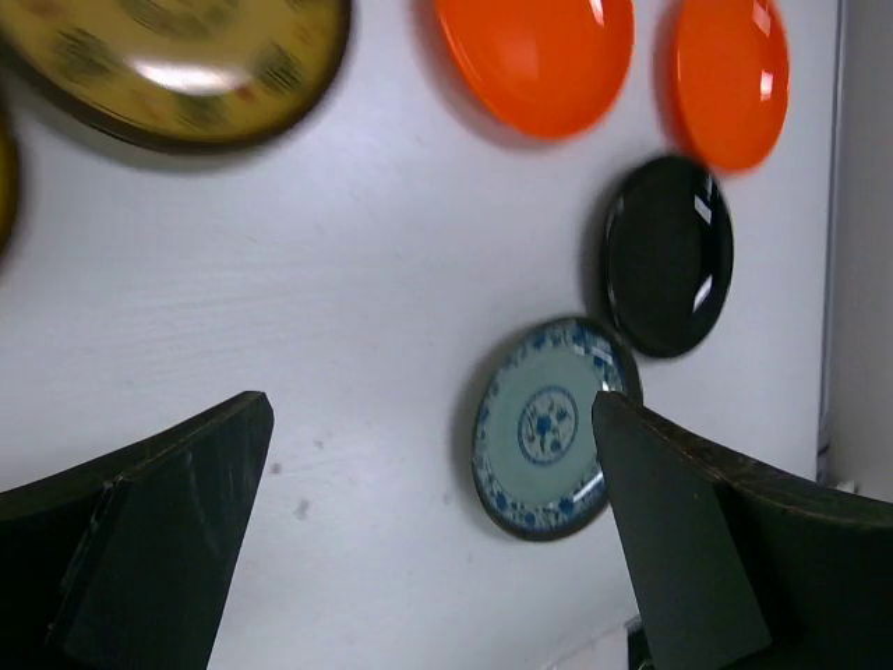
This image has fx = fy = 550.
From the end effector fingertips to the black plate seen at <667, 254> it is 31.8 cm.
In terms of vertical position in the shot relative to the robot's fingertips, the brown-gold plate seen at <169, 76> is further up.
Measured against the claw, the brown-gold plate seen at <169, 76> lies left.
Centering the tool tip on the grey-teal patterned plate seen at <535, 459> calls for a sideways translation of 6.2 cm right.
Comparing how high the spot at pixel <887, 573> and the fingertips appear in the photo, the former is lower.
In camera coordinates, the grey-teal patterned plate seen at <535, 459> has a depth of 36.3 cm.
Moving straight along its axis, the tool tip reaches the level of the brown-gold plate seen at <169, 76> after 14.9 cm.
